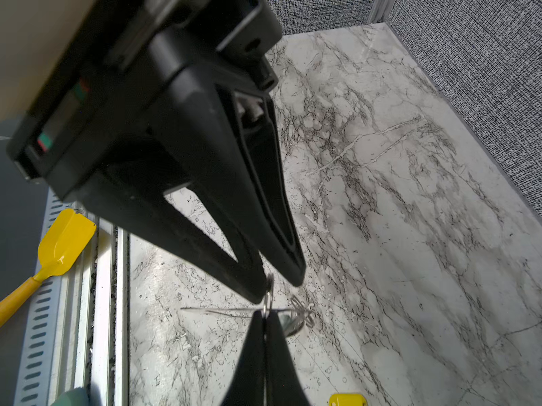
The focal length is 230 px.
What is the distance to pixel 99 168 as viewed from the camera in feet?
0.24

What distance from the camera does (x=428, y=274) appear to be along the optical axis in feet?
1.22

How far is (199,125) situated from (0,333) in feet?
1.54

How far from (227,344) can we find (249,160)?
12.61 inches

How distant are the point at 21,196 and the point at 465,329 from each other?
2.438 feet

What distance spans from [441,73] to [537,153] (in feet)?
0.85

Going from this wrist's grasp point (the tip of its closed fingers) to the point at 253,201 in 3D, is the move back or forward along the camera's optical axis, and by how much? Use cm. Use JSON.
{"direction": "back", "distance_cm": 2.2}

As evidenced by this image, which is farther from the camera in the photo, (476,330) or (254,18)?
(476,330)

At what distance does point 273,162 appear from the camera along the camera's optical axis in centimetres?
10.6

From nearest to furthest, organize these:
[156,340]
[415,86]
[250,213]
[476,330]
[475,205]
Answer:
1. [250,213]
2. [156,340]
3. [476,330]
4. [475,205]
5. [415,86]

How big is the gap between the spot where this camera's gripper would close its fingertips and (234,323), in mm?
266

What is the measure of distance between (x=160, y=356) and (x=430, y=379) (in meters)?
0.36

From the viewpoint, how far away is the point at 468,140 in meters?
0.49

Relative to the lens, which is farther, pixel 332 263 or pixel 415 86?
pixel 415 86

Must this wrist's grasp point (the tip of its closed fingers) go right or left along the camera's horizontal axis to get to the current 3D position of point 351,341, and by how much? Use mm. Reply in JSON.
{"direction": "right", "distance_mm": 116}

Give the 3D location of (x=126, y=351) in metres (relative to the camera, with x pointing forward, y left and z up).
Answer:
(0.316, 0.199, -0.191)

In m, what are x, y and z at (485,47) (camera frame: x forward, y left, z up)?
(0.470, -0.447, 0.305)

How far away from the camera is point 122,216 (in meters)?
0.08

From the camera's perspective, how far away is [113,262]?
0.36 meters

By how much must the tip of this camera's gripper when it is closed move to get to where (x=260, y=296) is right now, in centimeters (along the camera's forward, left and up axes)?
(0.8, 0.2, 0.8)

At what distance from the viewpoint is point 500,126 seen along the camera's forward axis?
477 mm

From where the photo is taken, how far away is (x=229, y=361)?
0.31m

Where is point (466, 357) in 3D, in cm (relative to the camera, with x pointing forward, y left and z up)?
(33.0, -27.3, -20.1)

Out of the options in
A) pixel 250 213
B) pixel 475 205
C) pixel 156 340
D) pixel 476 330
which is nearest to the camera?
pixel 250 213

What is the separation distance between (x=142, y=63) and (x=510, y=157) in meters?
0.67

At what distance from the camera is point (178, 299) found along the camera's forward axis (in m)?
0.34

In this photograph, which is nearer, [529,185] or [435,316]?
[435,316]
